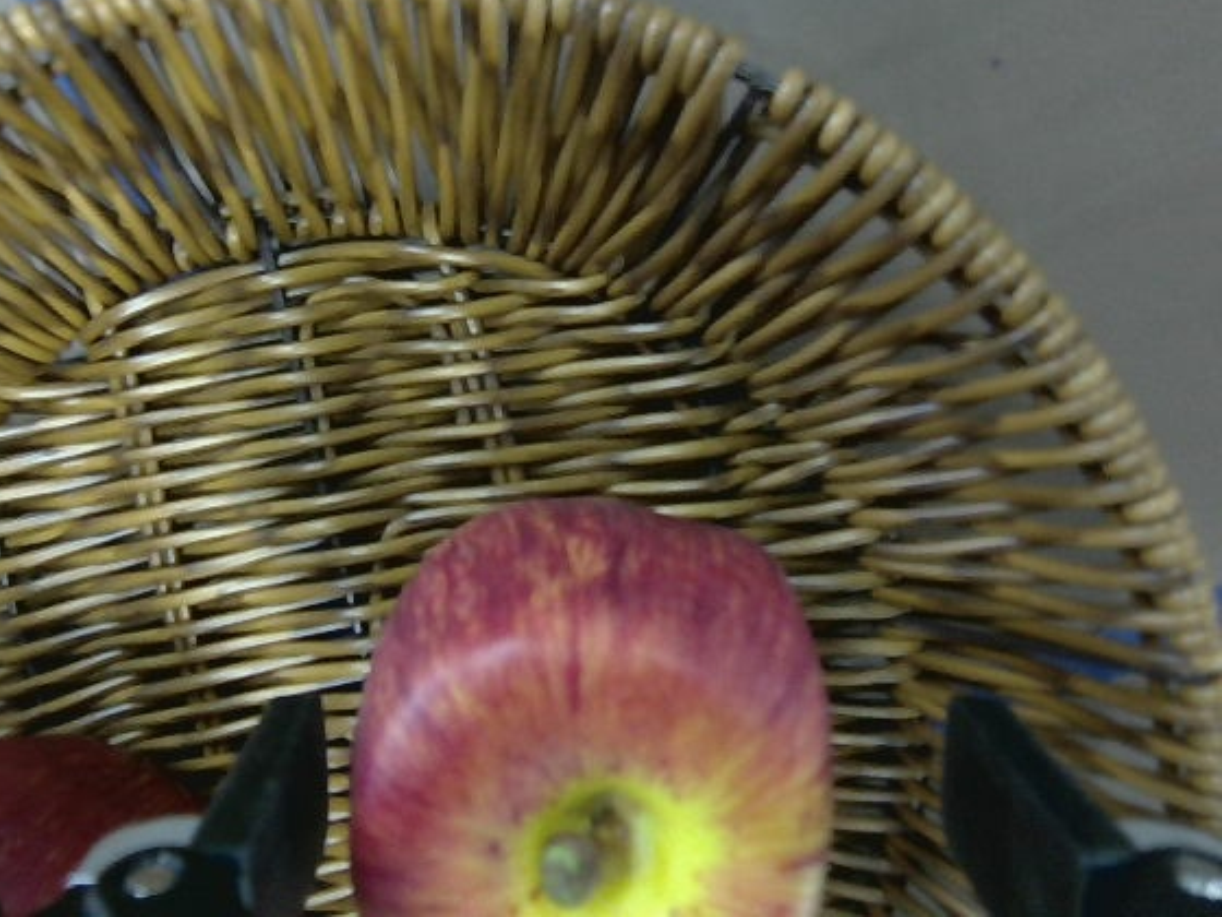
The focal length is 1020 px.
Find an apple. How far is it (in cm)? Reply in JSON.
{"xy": [594, 730], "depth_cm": 12.2}
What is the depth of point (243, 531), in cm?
18.6
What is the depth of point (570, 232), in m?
0.167
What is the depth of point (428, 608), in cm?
13.3
